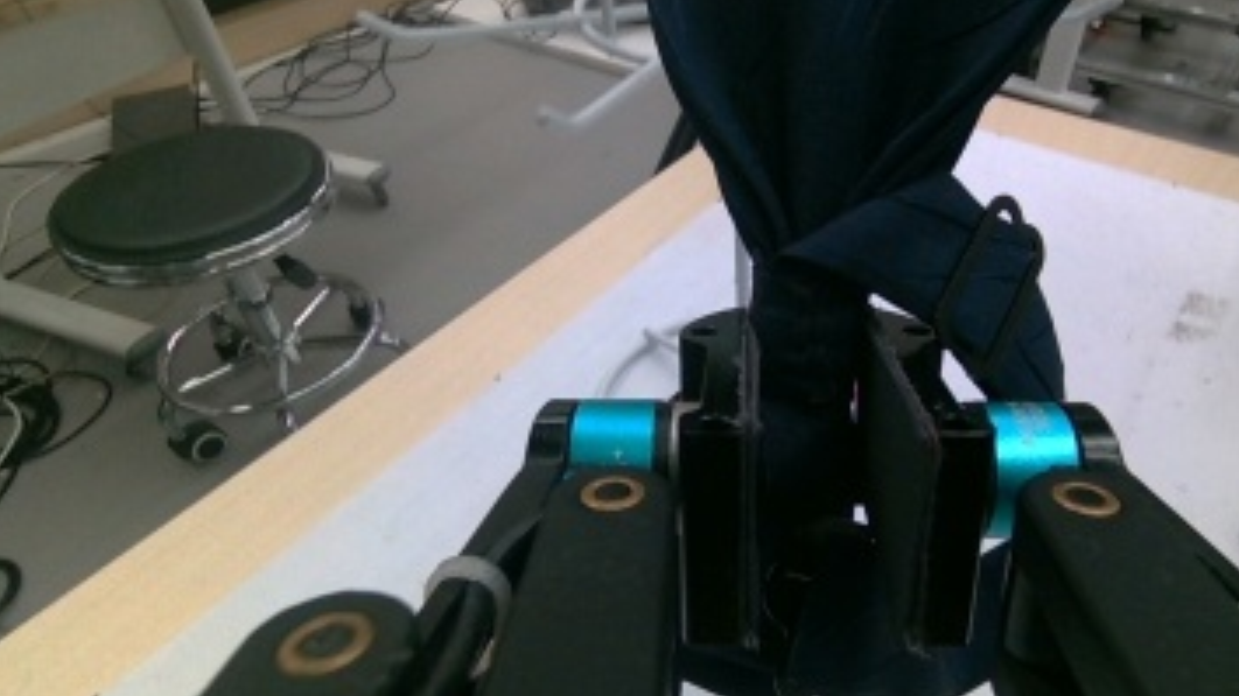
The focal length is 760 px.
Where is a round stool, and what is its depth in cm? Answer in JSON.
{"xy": [194, 208], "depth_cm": 91.7}
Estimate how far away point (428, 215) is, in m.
1.659
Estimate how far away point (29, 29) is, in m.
1.339
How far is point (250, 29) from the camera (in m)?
2.191
